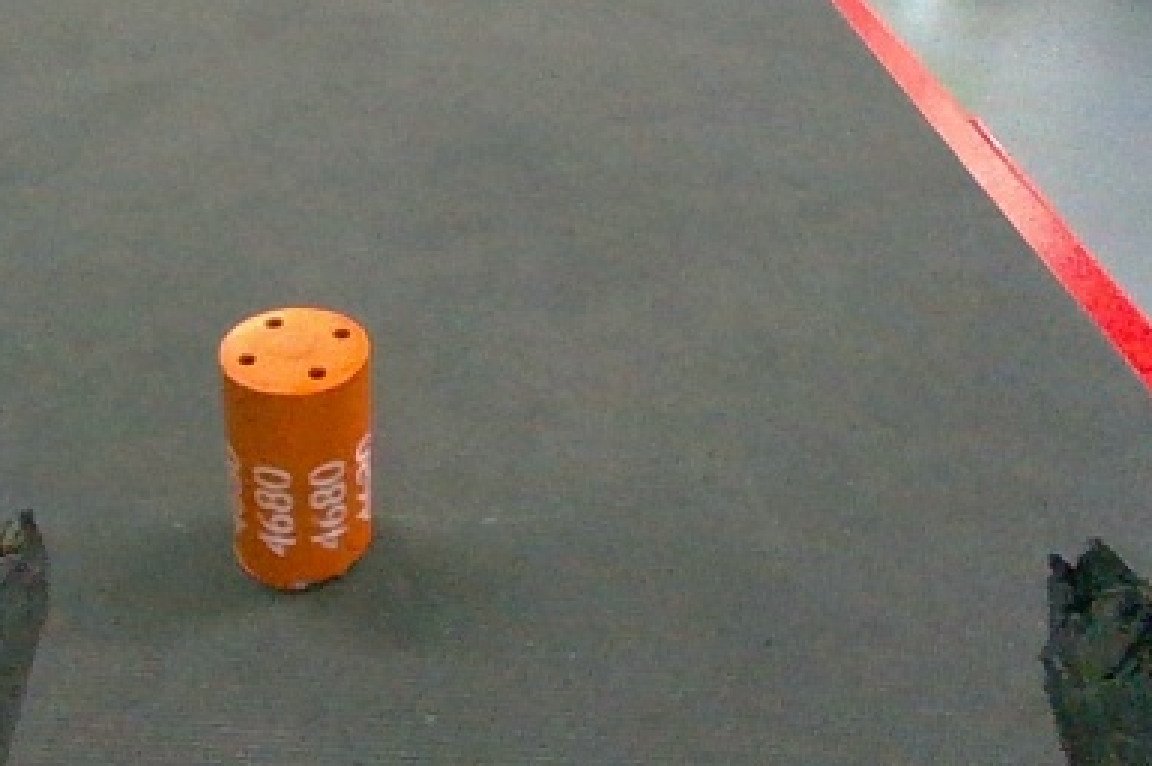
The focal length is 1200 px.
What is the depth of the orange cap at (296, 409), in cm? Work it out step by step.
Physical span ≈ 9.0 cm
Edges: (296, 306), (296, 590)
Span in the image = 590 − 306 = 284 px
Distance from the camera = focal length × physical span ÷ span in the image = 1200 × 9.0 ÷ 284 = 38.0 cm
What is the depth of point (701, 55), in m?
0.846
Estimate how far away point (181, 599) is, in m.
0.374
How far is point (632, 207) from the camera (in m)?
0.629
